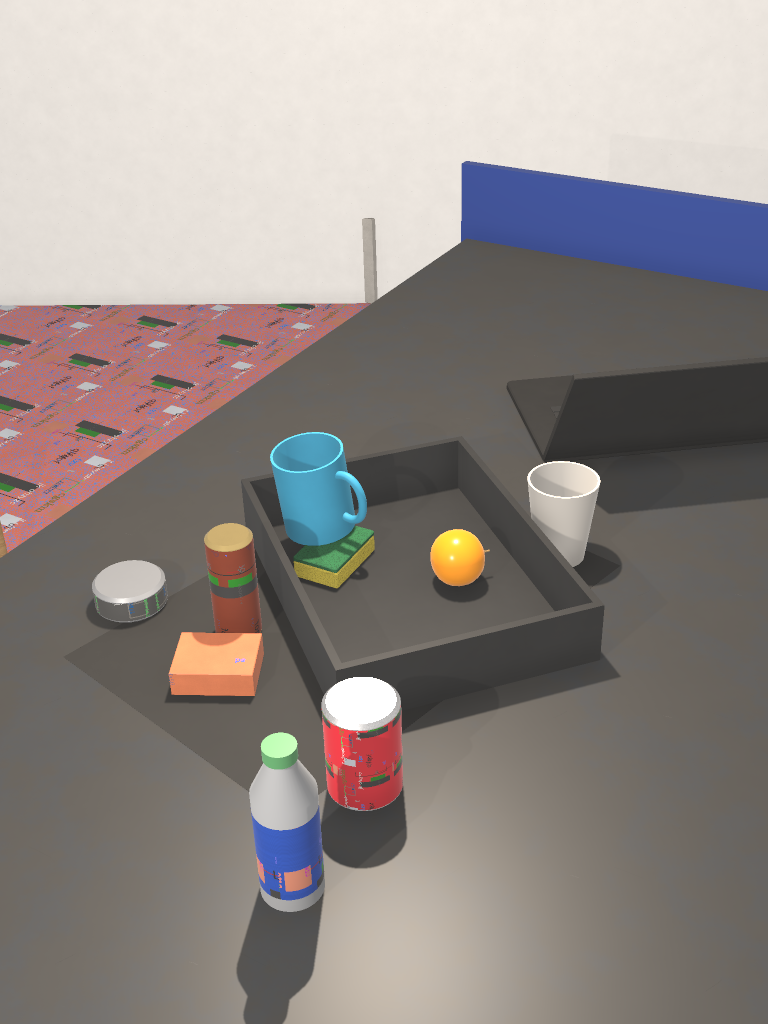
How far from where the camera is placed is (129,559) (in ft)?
5.11

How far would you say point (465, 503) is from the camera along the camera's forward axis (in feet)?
5.38

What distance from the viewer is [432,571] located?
151.1 centimetres

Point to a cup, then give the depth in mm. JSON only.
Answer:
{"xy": [564, 512], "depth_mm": 1458}

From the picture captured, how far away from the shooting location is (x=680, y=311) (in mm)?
2153

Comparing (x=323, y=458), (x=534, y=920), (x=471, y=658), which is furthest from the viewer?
(x=323, y=458)

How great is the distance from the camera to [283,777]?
1.02 metres

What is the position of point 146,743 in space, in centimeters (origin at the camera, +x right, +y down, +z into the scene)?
(-24.3, 23.7, 127.3)

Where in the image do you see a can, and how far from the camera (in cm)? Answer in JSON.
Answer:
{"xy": [363, 743], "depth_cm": 113.4}

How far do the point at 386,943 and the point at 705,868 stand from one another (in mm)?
296

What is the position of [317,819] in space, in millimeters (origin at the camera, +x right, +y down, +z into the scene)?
(-56, 261, 1056)

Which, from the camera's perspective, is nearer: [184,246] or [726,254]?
[726,254]

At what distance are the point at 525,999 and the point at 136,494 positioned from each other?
3.008 feet

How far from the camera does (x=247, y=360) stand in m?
4.15

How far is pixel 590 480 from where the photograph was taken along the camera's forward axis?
150.1cm

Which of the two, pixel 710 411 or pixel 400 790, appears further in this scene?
pixel 710 411

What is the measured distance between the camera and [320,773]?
4.035 ft

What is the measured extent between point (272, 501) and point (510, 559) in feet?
1.02

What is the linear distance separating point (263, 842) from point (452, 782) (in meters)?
0.24
